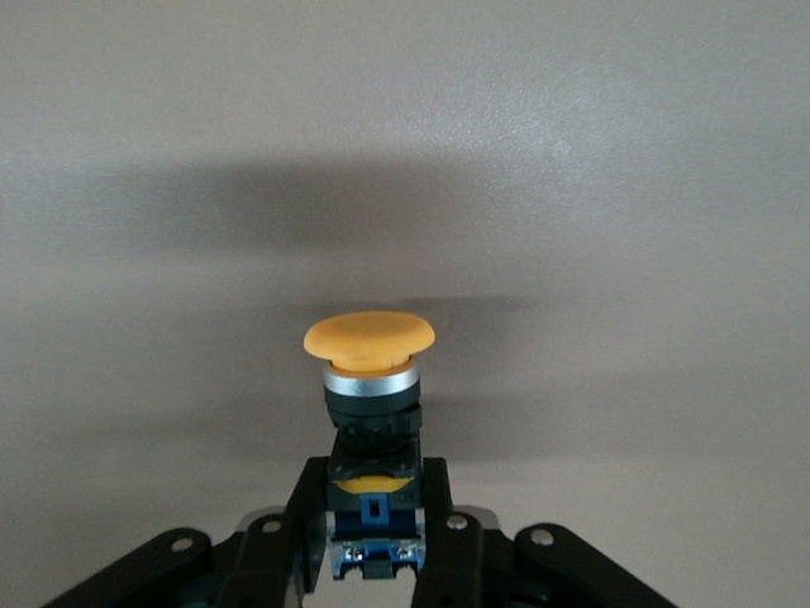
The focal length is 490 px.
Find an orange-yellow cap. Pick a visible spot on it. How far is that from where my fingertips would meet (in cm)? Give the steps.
Where the fingertips would meet: at (375, 484), depth ≈ 16.4 cm
Orange-yellow cap: at (370, 335), depth ≈ 14.4 cm
Forward = object depth - fingertip depth = 14.4 - 16.4 = -2.0 cm
Right of the fingertips ≈ 0.0 cm
Down from the fingertips ≈ -5.1 cm
Total distance = √(forward² + right² + down²) = √((-2.0)² + 0.0² + (-5.1)²) = 5.5 cm
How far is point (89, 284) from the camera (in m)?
0.18
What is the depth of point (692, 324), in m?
0.18
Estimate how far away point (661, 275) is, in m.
0.17
